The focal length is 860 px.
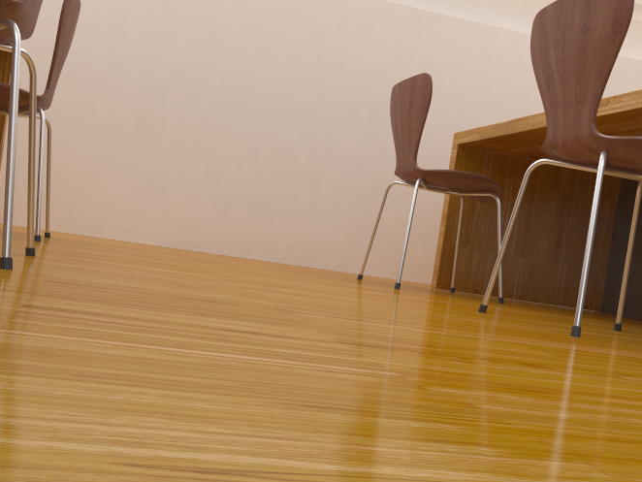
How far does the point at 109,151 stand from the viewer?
354cm

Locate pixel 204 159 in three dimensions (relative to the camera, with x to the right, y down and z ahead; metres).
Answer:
(-0.49, -0.34, 3.64)

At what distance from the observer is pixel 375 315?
136 cm

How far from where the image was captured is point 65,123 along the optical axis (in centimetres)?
350

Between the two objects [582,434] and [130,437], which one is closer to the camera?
[130,437]

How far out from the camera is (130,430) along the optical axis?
1.28 ft

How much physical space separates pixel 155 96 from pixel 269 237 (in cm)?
75

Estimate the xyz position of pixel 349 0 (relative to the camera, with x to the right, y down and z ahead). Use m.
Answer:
(0.13, -1.04, 3.77)

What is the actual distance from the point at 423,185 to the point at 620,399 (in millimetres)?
2100

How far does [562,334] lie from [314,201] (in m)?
2.23

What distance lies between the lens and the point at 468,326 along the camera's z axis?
143cm

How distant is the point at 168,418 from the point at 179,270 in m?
1.48

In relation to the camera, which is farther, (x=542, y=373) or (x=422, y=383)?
(x=542, y=373)

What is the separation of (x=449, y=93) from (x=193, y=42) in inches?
45.5

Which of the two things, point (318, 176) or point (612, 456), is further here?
point (318, 176)

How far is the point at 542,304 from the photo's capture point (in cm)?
341

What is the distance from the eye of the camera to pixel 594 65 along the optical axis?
169 cm

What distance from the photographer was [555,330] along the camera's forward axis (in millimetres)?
1694

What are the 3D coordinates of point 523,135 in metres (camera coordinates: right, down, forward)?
(0.67, -0.35, 2.84)

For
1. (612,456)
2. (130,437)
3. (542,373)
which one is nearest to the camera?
(130,437)

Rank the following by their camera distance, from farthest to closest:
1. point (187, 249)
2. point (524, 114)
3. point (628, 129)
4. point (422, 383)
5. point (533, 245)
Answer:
point (524, 114)
point (187, 249)
point (533, 245)
point (628, 129)
point (422, 383)

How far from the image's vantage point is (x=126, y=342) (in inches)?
26.2

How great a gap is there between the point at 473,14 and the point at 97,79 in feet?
5.93
